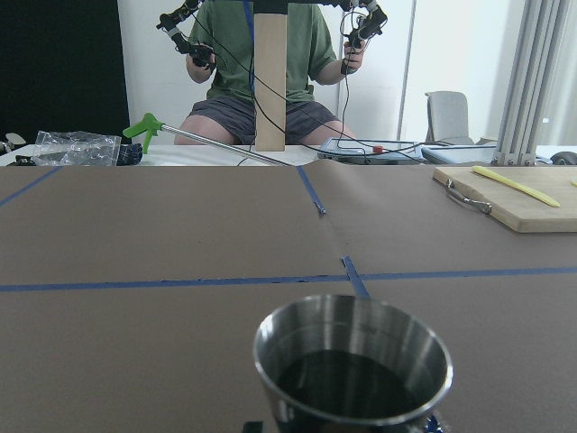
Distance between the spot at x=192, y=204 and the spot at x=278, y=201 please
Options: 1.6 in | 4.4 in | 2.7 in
4.4 in
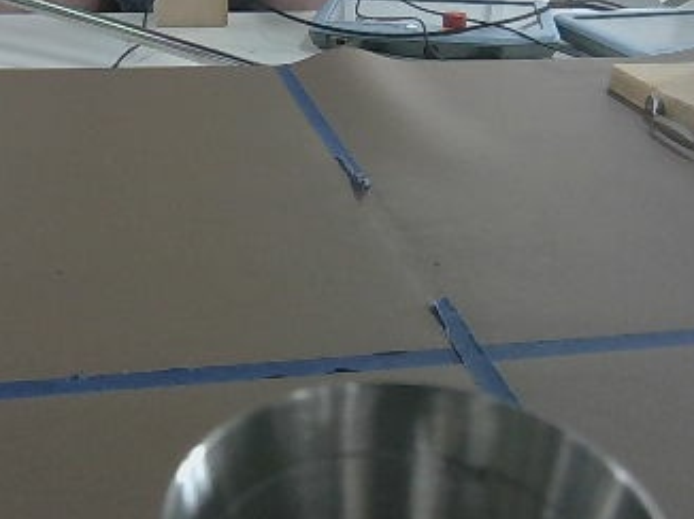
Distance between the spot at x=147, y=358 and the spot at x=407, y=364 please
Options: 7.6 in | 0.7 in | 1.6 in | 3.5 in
3.5 in
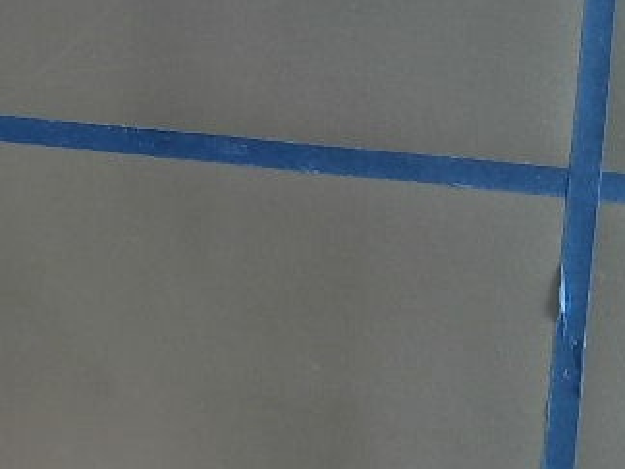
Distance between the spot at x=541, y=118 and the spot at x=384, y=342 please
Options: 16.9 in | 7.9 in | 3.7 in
3.7 in
